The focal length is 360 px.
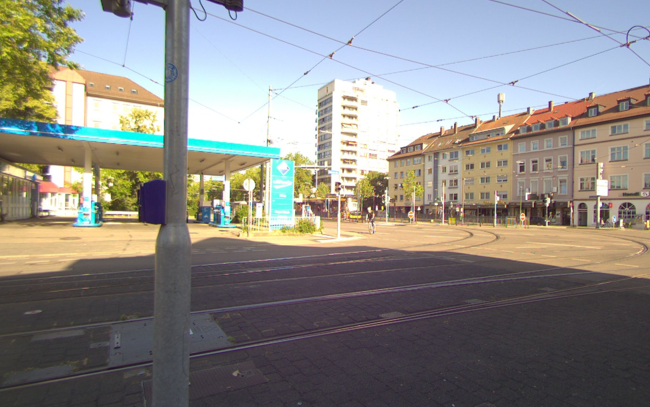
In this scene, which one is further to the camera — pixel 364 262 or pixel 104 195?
pixel 104 195

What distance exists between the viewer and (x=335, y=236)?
18581 mm

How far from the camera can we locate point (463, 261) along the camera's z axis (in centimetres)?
944

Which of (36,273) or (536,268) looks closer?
(36,273)

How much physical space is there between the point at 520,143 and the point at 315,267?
6425cm

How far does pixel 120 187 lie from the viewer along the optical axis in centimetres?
4506

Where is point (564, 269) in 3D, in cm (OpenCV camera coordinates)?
(573, 151, 853)

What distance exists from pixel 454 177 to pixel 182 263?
74.9 m

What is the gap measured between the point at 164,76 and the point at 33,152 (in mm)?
31521

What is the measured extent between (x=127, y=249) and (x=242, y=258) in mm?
5814

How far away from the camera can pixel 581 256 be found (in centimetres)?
1087

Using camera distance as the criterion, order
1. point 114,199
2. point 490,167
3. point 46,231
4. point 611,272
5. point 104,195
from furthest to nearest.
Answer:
point 490,167 → point 104,195 → point 114,199 → point 46,231 → point 611,272

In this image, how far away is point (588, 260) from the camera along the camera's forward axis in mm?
10175

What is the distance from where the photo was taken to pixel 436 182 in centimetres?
7759

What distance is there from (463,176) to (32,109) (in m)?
71.5

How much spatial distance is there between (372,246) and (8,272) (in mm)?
9788

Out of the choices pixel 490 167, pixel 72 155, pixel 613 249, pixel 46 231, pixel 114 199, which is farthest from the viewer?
pixel 490 167

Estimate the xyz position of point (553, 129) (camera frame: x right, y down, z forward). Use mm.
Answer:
(36070, -11188, 56727)

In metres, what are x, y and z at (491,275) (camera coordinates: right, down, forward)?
(3.52, 1.47, 7.56)

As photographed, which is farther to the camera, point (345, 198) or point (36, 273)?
point (345, 198)

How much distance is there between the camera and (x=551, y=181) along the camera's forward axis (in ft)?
186

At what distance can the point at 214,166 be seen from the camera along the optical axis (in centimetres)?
3250

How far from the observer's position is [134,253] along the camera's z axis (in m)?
11.3
